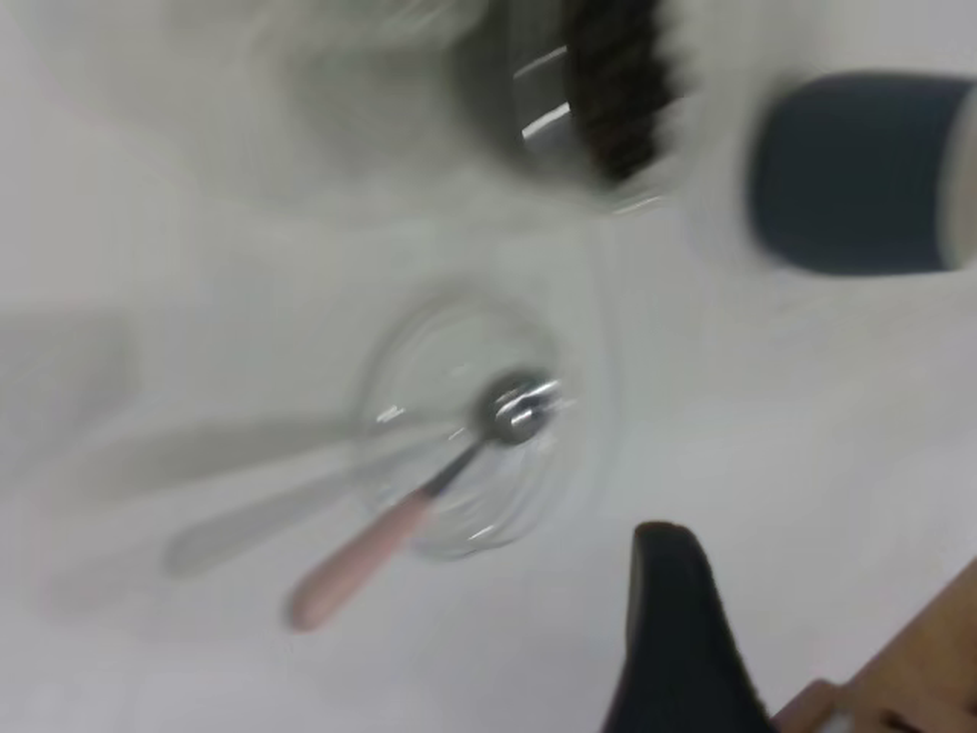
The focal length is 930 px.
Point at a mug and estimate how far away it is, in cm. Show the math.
Pixel: (863, 167)
Opposite edges: (862, 74), (862, 274)
Size in the image = 274 - 74 = 200 px
True size: about 8.9 cm
Depth = focal length * true size / size in the image = 930 * 8.9 / 200 = 41.4 cm
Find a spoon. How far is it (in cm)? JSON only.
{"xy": [516, 405], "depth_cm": 34.9}
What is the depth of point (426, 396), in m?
0.314
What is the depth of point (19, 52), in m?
0.207
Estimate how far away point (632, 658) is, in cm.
9.3
